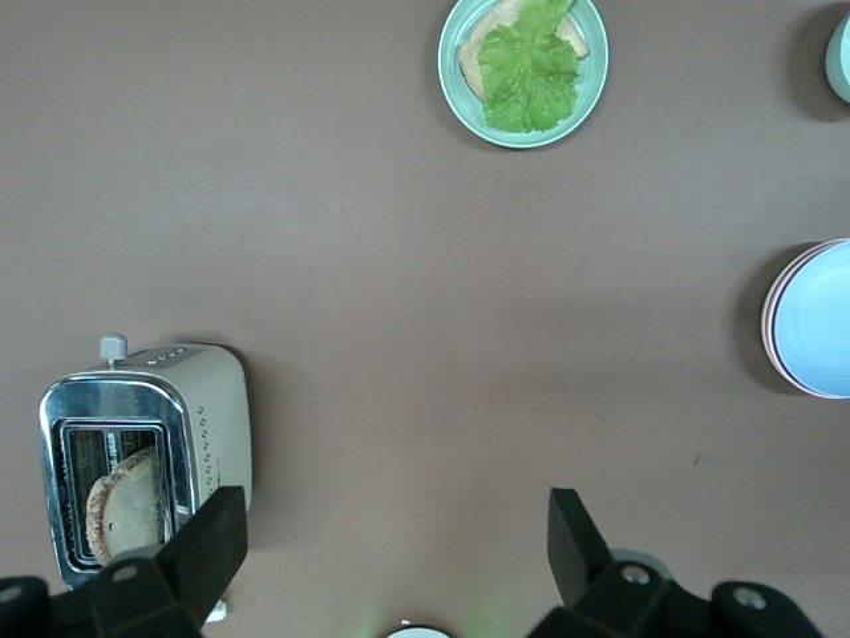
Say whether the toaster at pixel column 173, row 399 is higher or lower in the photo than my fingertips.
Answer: higher
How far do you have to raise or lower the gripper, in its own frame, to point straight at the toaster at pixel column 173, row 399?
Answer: down by 4.0 cm
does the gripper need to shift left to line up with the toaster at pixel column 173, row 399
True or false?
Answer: true
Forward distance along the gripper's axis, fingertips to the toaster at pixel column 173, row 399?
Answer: around 33.3 cm
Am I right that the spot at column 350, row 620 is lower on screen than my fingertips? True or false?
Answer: true
